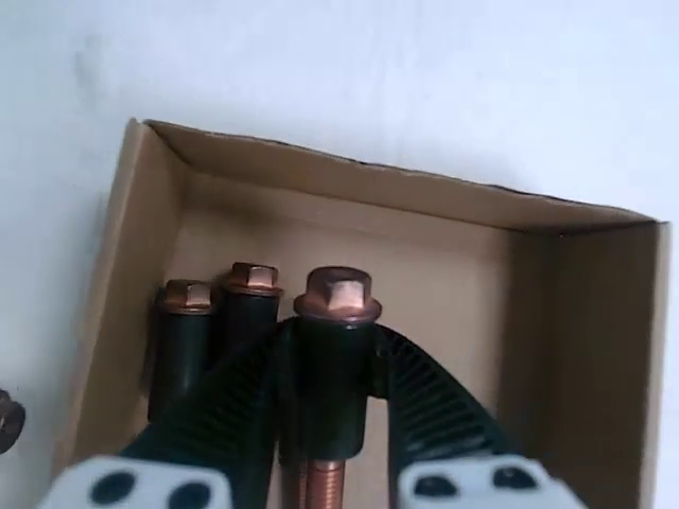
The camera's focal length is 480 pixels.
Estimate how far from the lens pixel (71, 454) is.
11.6 cm
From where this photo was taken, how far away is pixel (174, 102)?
16.8 cm
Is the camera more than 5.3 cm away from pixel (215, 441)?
Yes
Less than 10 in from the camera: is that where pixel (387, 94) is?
Yes
